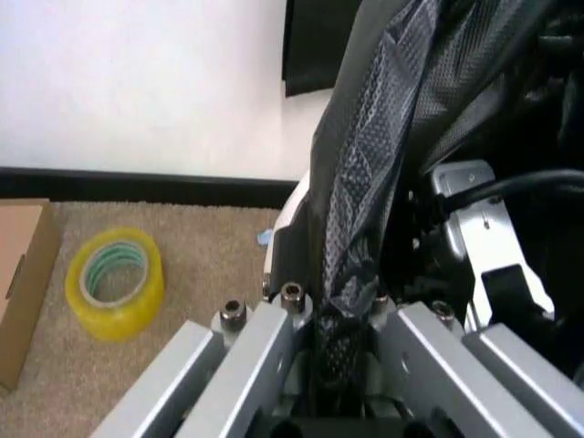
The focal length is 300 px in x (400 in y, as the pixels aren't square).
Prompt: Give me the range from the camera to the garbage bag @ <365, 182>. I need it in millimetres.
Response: 81

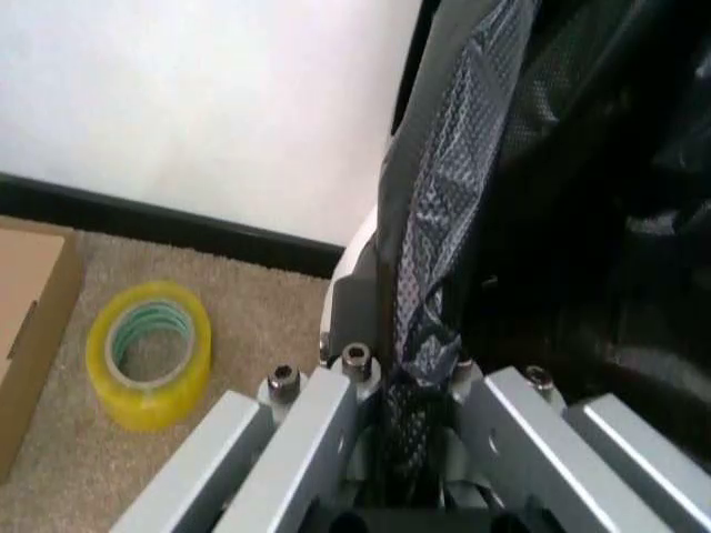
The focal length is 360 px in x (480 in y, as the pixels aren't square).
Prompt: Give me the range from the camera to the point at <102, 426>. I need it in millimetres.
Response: 375

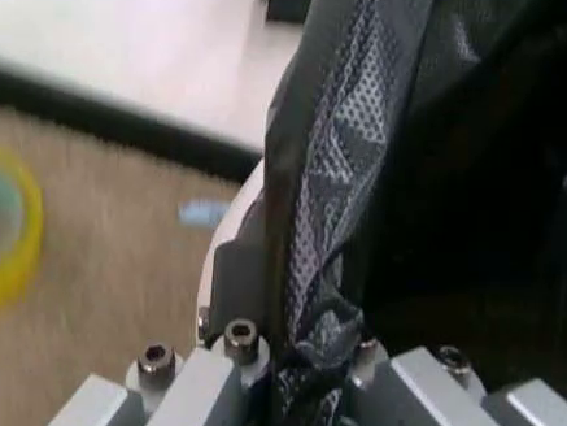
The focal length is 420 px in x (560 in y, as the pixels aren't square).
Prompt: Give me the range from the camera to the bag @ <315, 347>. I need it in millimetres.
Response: 86

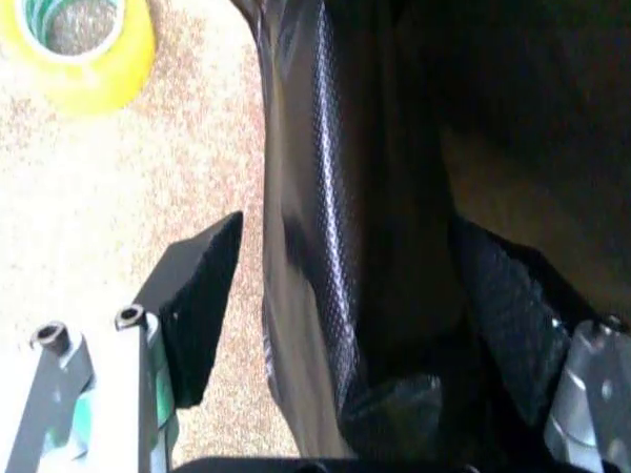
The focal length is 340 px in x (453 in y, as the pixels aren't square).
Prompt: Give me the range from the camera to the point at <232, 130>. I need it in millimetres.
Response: 356

